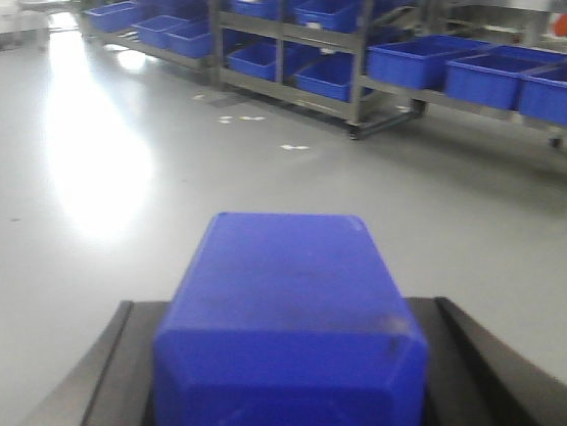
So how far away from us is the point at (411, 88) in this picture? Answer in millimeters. 2571 mm
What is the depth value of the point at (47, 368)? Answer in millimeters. 1388 mm
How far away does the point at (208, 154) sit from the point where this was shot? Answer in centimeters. 274.3 cm
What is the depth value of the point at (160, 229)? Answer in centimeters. 203.5 cm
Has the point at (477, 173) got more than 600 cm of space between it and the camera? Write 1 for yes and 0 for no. 0
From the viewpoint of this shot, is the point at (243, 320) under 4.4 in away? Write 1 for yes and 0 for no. 1
